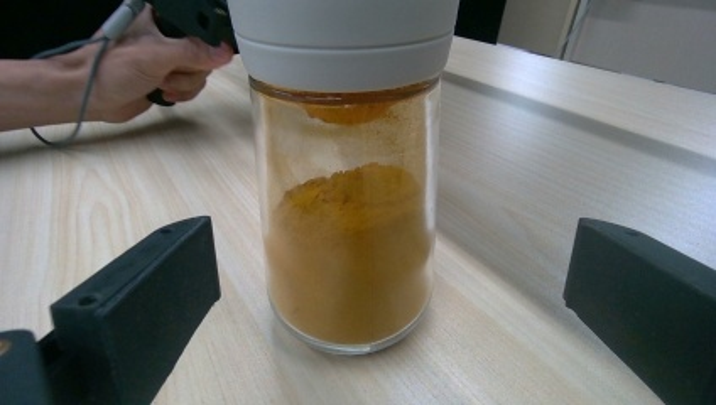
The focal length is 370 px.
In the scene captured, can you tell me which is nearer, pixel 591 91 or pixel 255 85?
pixel 255 85

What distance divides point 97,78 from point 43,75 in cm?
4.2

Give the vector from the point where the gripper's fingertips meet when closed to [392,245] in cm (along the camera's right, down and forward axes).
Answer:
(0.4, 0.9, 1.8)

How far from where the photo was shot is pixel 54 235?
0.719ft

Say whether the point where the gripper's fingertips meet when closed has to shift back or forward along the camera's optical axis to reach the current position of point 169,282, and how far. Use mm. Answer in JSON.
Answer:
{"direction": "back", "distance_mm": 40}

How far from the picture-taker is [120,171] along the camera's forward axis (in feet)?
0.919

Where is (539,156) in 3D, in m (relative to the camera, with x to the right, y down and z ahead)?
(0.149, -0.038, 0.299)

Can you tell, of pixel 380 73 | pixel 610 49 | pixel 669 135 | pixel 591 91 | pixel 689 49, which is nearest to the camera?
pixel 380 73

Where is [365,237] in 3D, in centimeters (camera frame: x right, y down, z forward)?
(0.3, 1.2, 12.5)

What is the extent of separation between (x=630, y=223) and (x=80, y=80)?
1.343ft

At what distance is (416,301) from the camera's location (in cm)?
15.4

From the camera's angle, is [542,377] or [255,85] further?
[542,377]

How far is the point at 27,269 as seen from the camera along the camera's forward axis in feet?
0.647

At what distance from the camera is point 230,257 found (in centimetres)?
20.5

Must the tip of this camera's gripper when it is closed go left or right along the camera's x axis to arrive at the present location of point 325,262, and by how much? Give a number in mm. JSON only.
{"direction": "left", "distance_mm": 20}

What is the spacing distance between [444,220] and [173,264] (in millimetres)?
183

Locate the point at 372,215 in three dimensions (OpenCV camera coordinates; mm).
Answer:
(5, 4, 122)

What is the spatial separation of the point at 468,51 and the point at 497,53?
0.042 metres

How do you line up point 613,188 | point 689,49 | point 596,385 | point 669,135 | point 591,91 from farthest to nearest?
point 689,49, point 591,91, point 669,135, point 613,188, point 596,385

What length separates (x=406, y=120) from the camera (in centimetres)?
11.0

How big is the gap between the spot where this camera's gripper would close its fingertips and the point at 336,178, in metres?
0.021

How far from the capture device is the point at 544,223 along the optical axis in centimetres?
22.9

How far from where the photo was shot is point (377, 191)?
118 millimetres

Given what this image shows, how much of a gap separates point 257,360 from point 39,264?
0.472ft

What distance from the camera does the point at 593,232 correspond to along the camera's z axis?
0.083m

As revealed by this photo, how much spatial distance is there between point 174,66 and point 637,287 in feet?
1.104

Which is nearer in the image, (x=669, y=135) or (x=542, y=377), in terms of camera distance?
(x=542, y=377)
